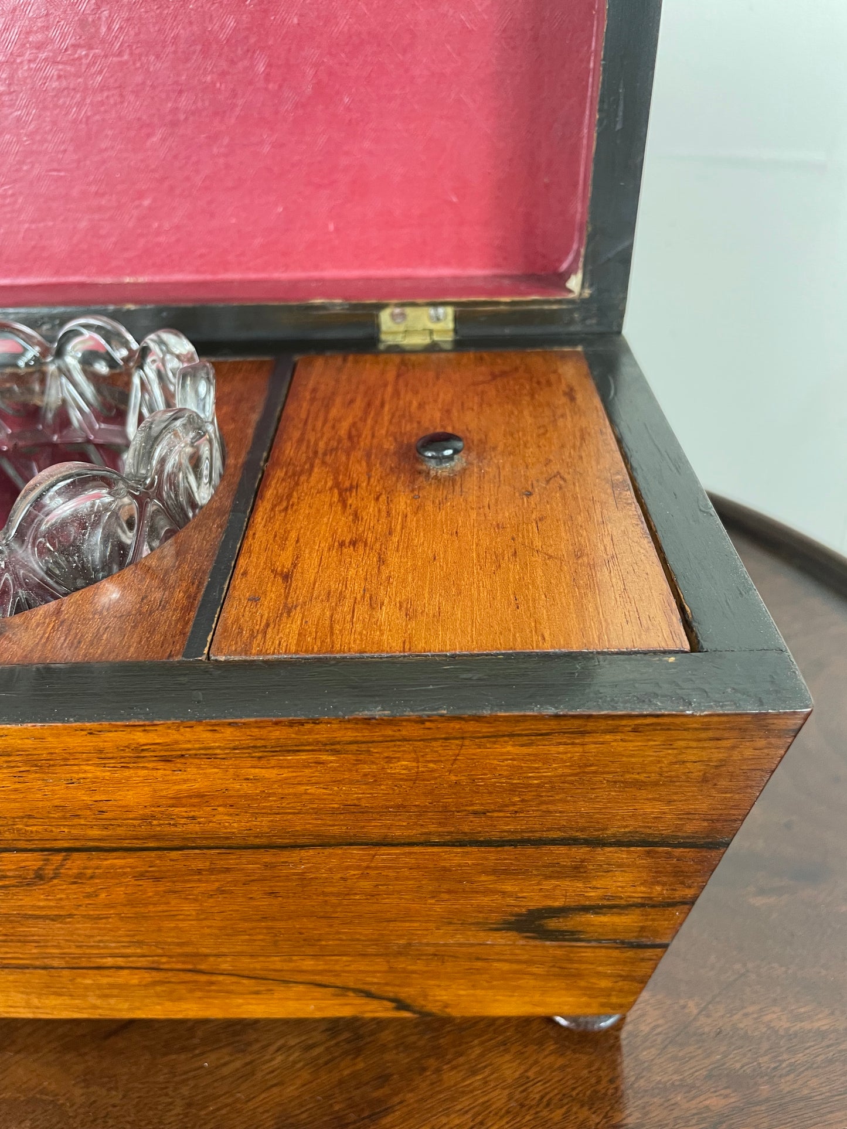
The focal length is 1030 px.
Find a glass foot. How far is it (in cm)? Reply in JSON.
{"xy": [587, 1022], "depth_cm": 29.2}
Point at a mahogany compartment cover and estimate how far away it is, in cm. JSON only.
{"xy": [445, 523], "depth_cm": 25.2}
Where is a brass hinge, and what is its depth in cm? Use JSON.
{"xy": [417, 326], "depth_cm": 32.9}
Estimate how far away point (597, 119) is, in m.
0.291
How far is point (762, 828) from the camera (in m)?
0.327
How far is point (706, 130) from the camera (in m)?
0.387
